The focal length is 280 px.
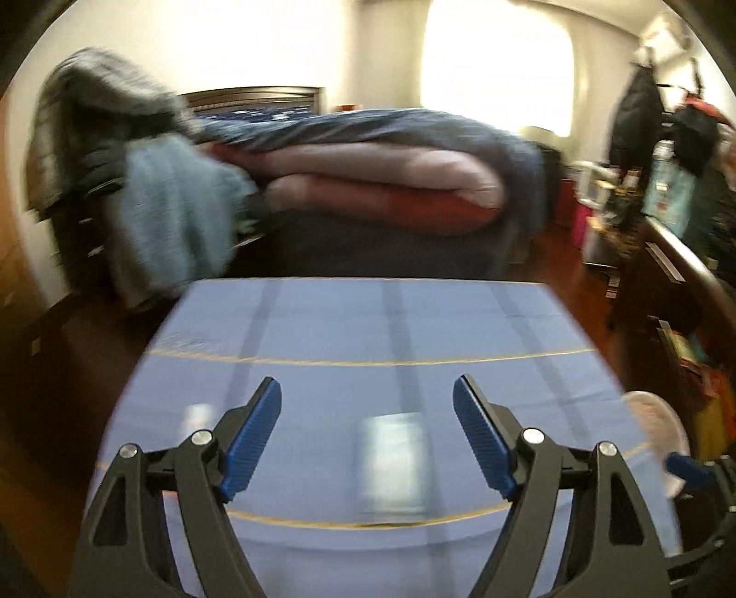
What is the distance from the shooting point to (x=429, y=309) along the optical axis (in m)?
0.356

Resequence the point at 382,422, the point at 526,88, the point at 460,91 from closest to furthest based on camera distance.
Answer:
the point at 382,422 → the point at 526,88 → the point at 460,91

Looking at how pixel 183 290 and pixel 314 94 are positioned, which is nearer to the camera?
pixel 183 290

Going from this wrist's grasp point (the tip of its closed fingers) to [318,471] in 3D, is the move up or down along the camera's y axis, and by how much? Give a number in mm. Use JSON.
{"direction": "down", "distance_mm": 93}

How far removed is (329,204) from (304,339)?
0.388 meters

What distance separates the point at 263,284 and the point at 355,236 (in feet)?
0.909

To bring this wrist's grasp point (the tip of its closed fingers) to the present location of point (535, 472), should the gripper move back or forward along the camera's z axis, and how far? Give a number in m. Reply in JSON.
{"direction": "back", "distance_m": 0.077}

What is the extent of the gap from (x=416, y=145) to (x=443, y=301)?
1.033 ft

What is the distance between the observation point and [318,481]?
18.2 centimetres

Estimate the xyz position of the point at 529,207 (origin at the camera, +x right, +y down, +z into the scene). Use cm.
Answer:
(29.5, -18.2, 43.9)

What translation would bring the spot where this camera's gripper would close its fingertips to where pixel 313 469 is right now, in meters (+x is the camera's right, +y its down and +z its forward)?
(-0.043, 0.092, 0.060)

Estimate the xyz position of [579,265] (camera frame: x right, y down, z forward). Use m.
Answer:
(1.555, -0.300, 1.650)

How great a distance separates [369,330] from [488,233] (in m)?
0.346

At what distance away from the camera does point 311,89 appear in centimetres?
216.7

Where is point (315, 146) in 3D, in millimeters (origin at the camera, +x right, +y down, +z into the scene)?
(-125, -369, 576)

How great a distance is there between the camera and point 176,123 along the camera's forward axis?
1.522 feet

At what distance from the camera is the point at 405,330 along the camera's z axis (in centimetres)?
32.1

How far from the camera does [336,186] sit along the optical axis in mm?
578

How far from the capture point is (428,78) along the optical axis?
2279 mm

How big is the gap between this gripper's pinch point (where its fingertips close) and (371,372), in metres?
0.145

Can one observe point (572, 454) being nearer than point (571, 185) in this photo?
Yes

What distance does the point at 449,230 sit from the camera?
1.617 ft

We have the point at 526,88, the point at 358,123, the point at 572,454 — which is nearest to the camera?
the point at 572,454

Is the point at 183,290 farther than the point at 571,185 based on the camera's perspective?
No

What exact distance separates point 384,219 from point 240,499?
1.688 ft

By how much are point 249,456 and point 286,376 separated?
0.645ft

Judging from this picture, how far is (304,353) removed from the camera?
11.33 inches
